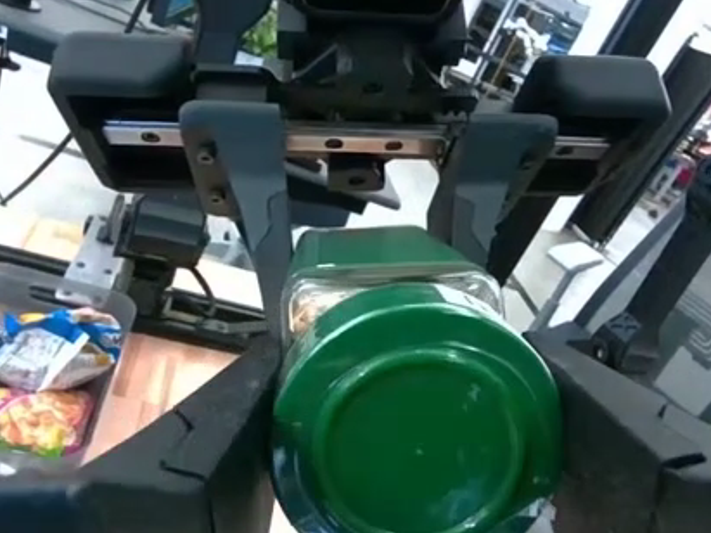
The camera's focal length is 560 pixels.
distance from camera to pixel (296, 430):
85 mm
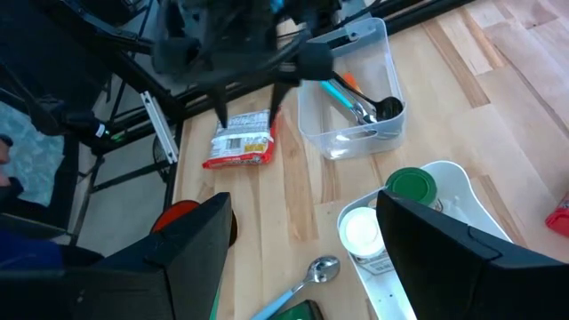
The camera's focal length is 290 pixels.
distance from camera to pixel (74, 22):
448 mm
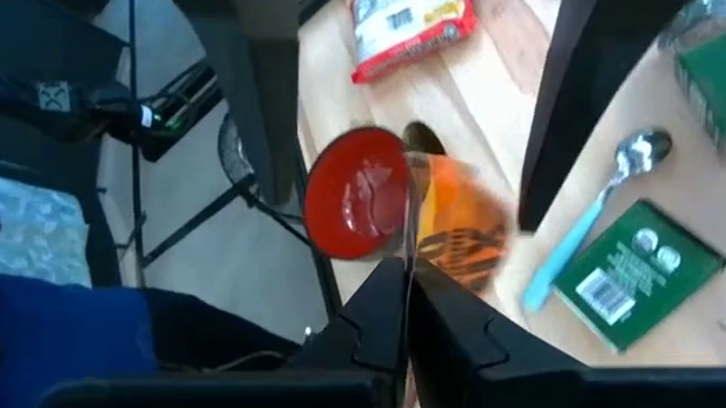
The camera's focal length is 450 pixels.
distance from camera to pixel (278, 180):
138 mm
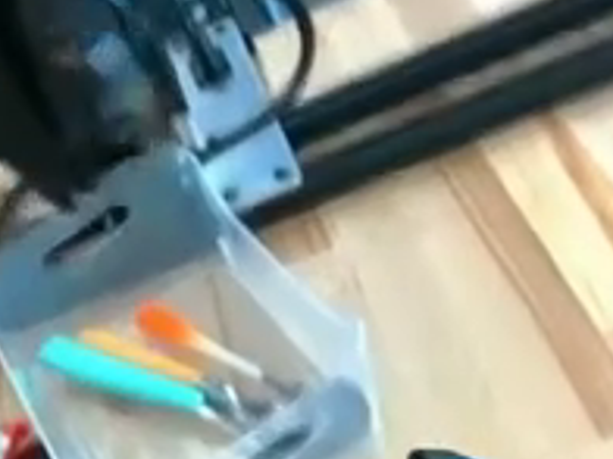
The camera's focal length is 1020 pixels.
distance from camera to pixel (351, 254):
565 mm
